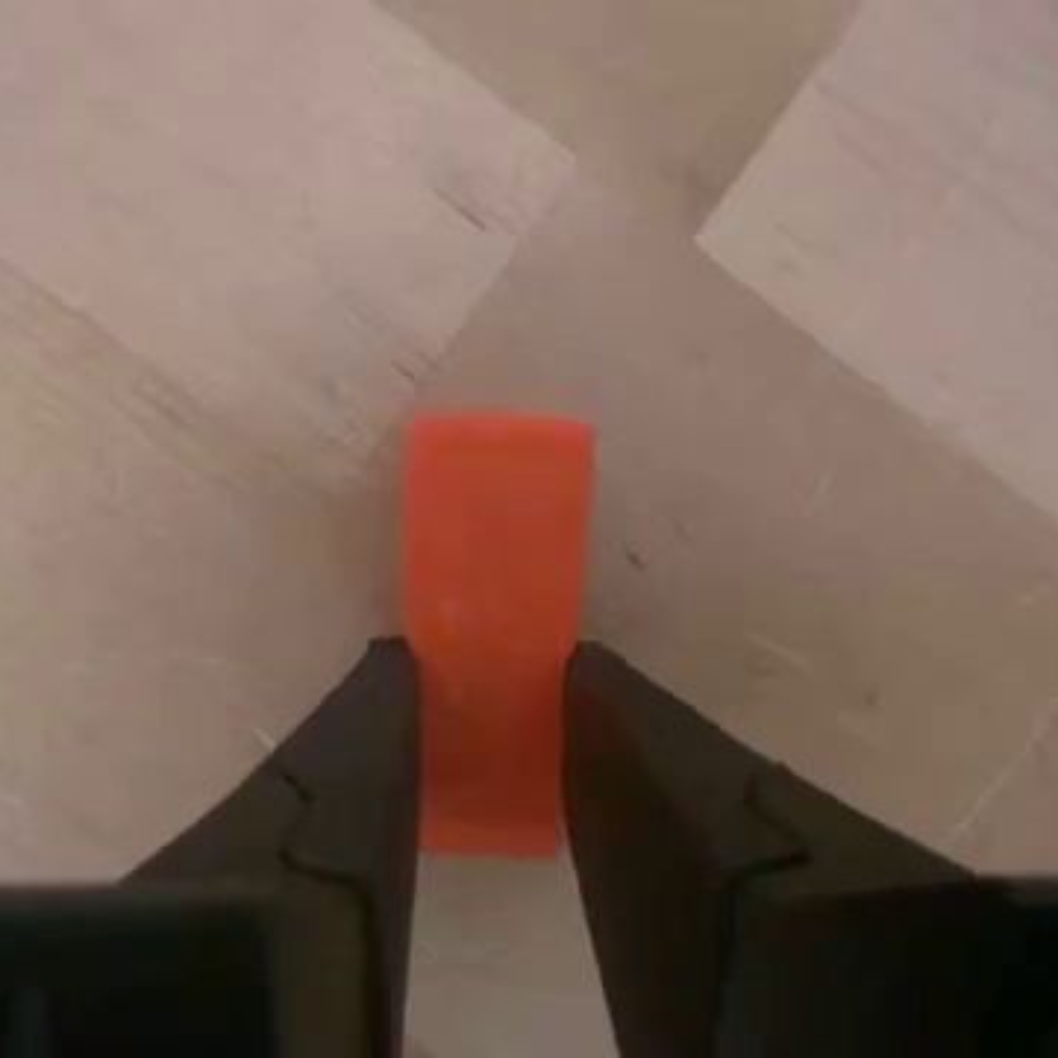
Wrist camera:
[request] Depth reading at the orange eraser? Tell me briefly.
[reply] Close to 95 millimeters.
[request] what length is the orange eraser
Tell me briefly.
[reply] 44 millimeters.
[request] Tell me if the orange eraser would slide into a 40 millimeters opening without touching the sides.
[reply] Yes
